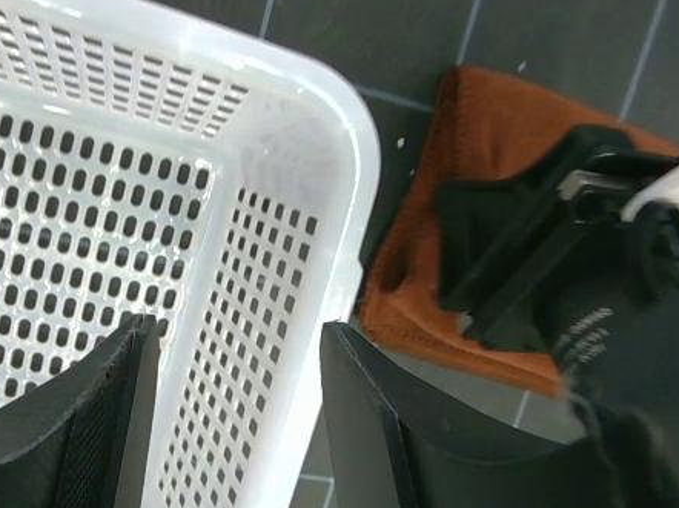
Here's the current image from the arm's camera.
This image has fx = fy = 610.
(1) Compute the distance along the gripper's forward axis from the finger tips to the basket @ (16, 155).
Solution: 5.5 in
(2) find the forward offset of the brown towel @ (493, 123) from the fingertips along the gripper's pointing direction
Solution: 6.5 in
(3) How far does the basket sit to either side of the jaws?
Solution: Left: 4.2 in
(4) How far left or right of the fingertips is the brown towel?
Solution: Right: 5.0 in
